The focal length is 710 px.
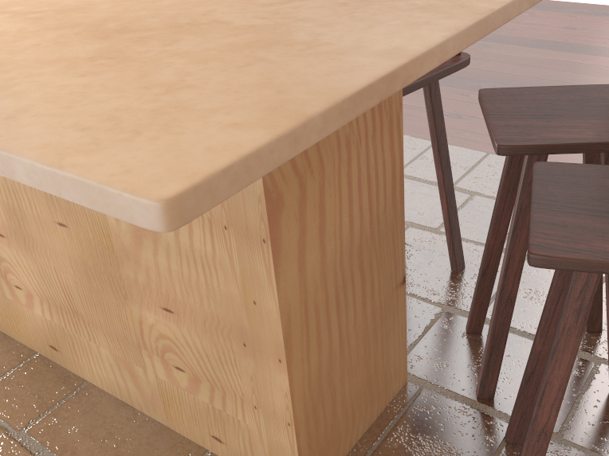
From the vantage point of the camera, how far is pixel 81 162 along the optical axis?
79cm

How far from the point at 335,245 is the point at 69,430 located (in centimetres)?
110

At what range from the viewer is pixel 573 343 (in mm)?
1424

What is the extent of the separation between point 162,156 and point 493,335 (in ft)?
4.80

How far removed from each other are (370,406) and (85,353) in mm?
915

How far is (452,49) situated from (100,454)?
5.20 feet

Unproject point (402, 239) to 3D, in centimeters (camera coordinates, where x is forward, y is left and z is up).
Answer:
(194, -27, -3)

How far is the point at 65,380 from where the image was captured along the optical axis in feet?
7.80

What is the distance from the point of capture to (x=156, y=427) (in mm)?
2156

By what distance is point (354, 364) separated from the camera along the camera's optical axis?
189 cm

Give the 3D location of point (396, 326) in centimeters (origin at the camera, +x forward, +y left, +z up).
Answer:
(205, -27, -29)

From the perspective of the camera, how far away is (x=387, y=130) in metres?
1.71

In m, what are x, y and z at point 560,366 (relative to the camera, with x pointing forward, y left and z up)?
(1.46, -0.53, -0.29)

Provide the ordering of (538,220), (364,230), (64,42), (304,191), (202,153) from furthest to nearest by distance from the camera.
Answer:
(364,230) → (304,191) → (538,220) → (64,42) → (202,153)

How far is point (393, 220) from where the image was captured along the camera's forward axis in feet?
6.12

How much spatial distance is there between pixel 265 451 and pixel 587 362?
1074mm

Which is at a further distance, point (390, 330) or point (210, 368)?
point (390, 330)

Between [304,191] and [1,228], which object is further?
[1,228]

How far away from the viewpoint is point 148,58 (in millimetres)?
1115

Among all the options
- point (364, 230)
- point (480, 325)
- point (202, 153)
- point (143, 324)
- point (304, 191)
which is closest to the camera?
point (202, 153)

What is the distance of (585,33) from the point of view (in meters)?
5.13

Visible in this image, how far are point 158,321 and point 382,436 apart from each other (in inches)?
28.4

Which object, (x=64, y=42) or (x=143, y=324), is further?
(x=143, y=324)
